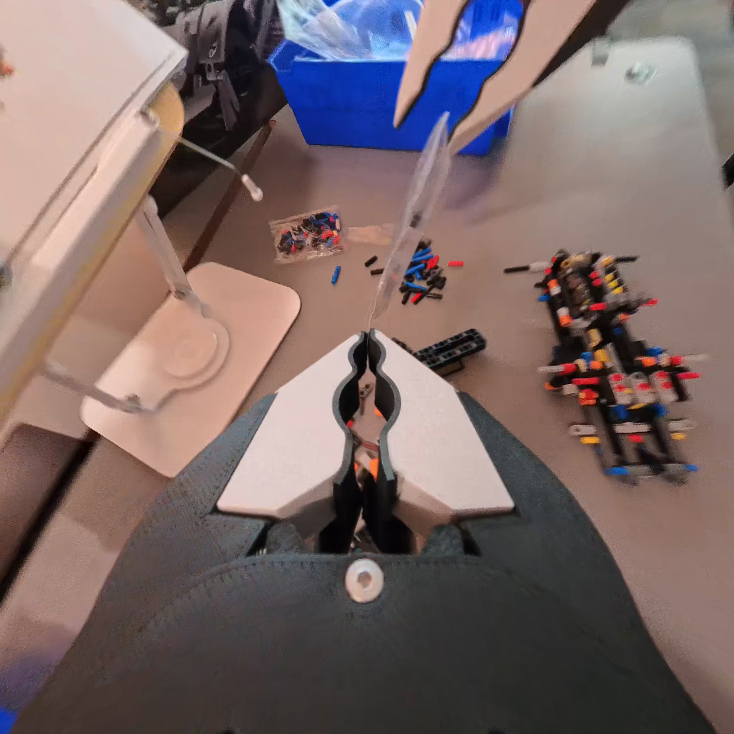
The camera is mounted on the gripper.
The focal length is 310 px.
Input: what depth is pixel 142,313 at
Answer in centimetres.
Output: 37.7 cm.
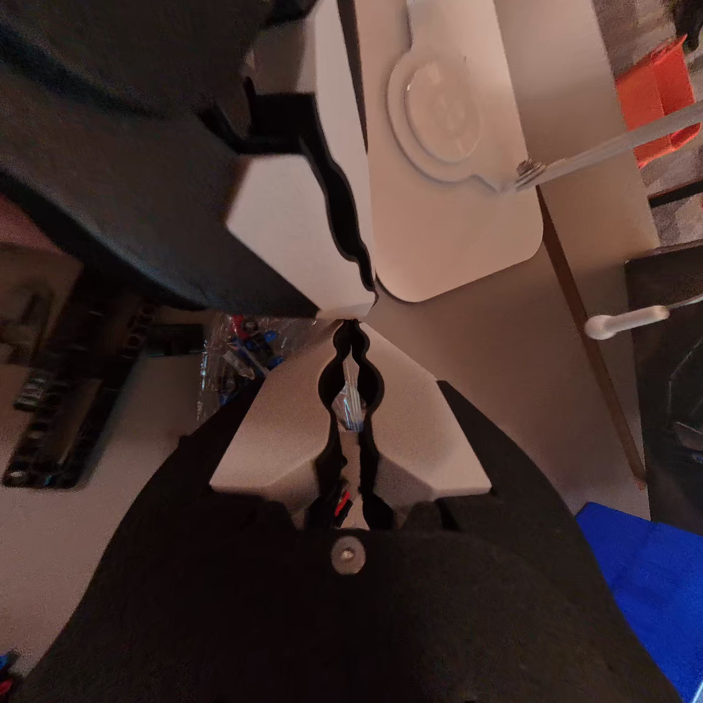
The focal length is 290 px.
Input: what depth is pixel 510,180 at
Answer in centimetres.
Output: 22.7 cm.
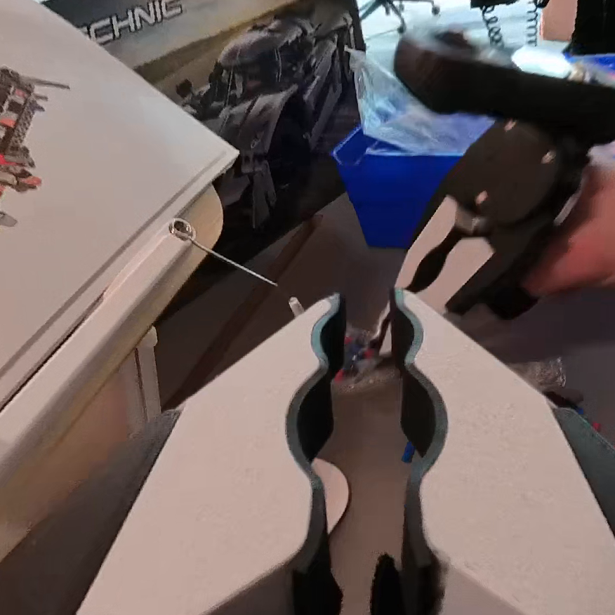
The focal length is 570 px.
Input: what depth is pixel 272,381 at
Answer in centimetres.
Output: 10.2 cm.
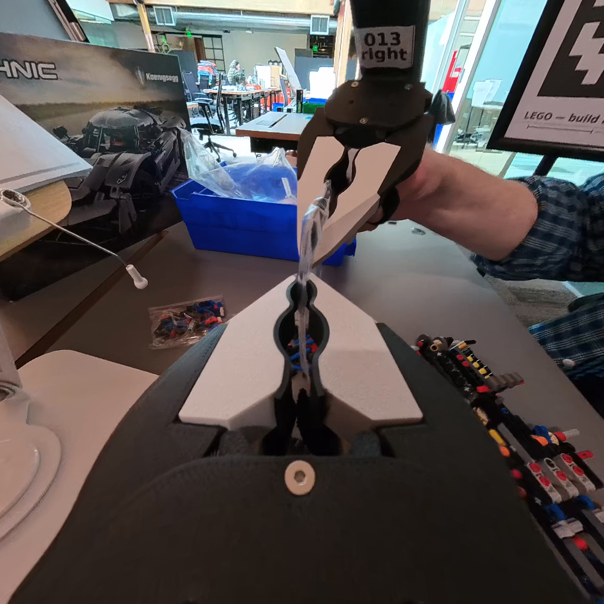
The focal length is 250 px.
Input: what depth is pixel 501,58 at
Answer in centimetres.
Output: 321.8 cm.
